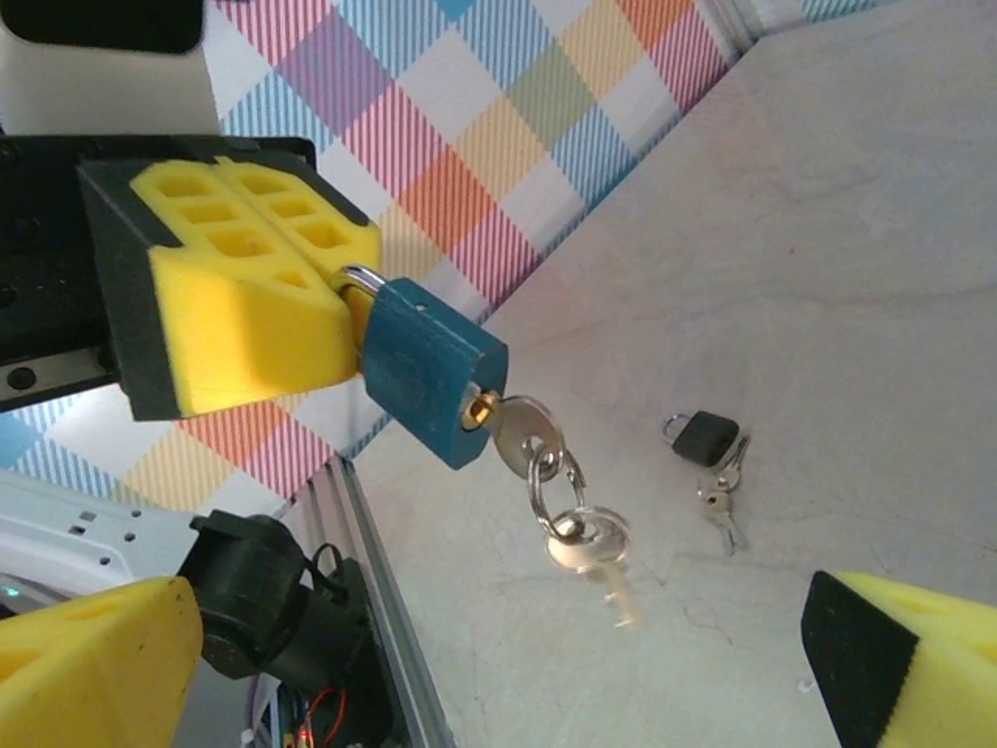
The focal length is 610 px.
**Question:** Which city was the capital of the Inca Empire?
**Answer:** The capital of the Inca Empire was Cusco.

**Question:** On which side, left or right, of the fingers is the dark padlock @ column 704, row 433?
**Answer:** right

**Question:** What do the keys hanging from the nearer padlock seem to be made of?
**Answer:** Shiny metal

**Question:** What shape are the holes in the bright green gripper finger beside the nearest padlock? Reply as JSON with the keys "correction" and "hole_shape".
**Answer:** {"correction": "The gripper finger is yellow, not green", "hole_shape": "mostly four-sided, with rounded corners"}

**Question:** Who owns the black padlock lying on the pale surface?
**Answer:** Can't tell from the photo

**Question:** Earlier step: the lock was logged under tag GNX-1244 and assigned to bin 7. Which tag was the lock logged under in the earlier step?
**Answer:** The lock was logged under tag GNX-1244.

